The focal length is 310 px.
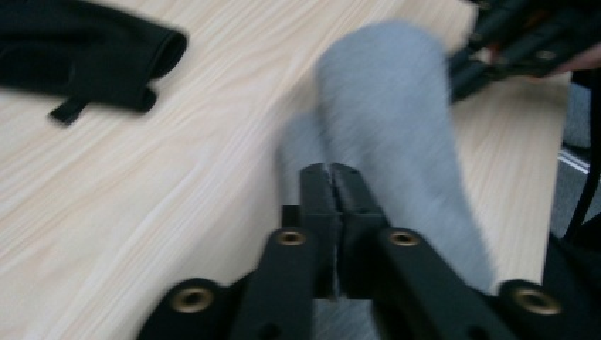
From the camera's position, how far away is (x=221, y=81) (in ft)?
0.79

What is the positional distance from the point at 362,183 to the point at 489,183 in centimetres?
18.6

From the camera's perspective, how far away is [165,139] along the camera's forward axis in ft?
0.68

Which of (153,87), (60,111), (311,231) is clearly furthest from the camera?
(153,87)

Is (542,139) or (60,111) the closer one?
(60,111)

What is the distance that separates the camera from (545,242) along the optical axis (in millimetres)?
216

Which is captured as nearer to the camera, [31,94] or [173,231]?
[173,231]

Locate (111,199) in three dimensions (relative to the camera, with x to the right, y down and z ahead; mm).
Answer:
(-113, 17, 182)

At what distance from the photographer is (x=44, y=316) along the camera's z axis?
150 mm

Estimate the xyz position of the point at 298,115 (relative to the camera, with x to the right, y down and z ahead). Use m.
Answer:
(-0.002, -0.042, 0.234)

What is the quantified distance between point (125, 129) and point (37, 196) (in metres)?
0.06

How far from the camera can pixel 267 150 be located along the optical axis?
0.22 m

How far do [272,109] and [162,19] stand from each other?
133 mm

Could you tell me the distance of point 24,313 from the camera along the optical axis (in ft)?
0.49

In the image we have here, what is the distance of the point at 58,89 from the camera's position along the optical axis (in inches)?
7.96

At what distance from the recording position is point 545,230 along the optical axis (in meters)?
0.22

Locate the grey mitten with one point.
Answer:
[396, 106]

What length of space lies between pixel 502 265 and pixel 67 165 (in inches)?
11.22
